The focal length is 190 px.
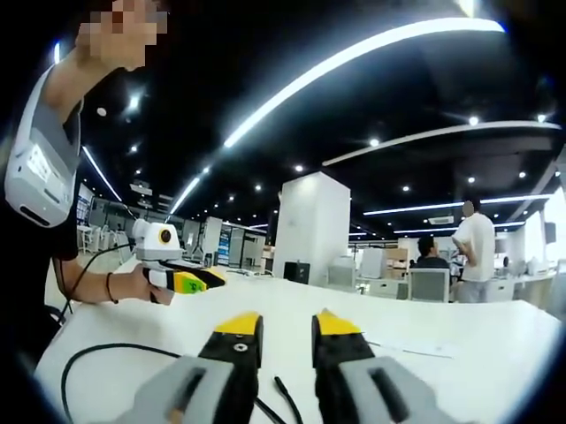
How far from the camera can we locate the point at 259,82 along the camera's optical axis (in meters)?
1.725

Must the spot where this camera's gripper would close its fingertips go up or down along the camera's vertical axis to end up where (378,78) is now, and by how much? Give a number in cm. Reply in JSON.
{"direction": "up", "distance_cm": 172.5}

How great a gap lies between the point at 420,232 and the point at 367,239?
2.019 m

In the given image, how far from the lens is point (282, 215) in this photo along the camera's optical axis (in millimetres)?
3599

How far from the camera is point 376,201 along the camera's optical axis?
4322mm

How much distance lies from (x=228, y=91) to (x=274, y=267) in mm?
2944

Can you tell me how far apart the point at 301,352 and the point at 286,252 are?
297.6cm

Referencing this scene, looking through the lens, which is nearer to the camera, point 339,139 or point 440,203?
point 339,139

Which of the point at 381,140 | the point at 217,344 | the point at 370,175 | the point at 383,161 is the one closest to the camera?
the point at 217,344

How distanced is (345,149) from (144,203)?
19.009ft

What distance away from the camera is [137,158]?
3.130 meters

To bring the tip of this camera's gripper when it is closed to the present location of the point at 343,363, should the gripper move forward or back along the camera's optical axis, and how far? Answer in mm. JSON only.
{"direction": "back", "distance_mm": 72}

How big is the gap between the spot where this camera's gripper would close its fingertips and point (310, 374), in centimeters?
18.7

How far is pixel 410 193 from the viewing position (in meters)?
3.625

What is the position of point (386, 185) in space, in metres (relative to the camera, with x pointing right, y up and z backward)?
(2.168, 0.865, -3.545)

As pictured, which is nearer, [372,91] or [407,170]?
[372,91]

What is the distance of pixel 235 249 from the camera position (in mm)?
4947

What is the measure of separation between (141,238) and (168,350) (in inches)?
7.23

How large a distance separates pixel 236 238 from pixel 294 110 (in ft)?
12.214

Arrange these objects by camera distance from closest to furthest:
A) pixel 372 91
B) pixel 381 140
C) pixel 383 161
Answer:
pixel 372 91, pixel 381 140, pixel 383 161

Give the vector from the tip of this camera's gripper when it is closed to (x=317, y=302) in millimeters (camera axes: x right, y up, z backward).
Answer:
(117, -261, -580)

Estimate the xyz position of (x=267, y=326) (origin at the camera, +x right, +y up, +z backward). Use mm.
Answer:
(-44, -246, -403)

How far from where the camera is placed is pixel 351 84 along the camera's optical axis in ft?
5.300

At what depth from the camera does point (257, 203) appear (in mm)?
5021

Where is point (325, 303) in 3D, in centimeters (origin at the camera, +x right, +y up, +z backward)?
(16.0, -31.9, -69.9)

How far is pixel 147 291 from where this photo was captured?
0.772 feet

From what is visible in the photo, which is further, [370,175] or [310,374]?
[370,175]
